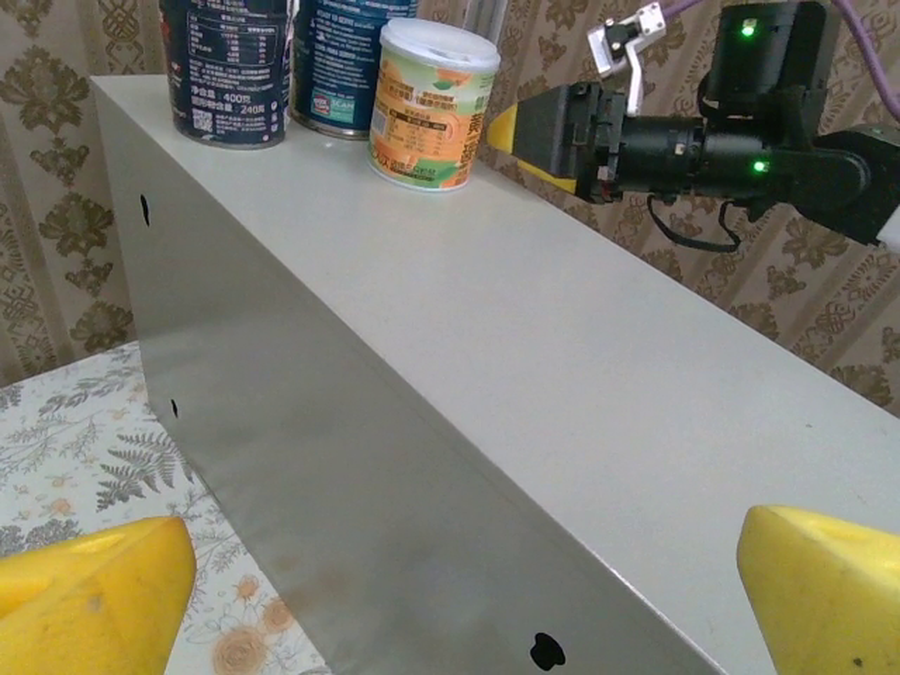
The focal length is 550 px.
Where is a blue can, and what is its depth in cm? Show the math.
Pixel: (227, 45)
Edge pixels: (168, 74), (288, 74)
Span in the image = 288 - 168 = 120 px
True span ~ 7.1 cm
Depth = focal length * true span / span in the image = 550 * 7.1 / 120 = 32.5 cm
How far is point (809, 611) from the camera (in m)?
0.075
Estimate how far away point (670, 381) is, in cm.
27.0
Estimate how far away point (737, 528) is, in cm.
20.9
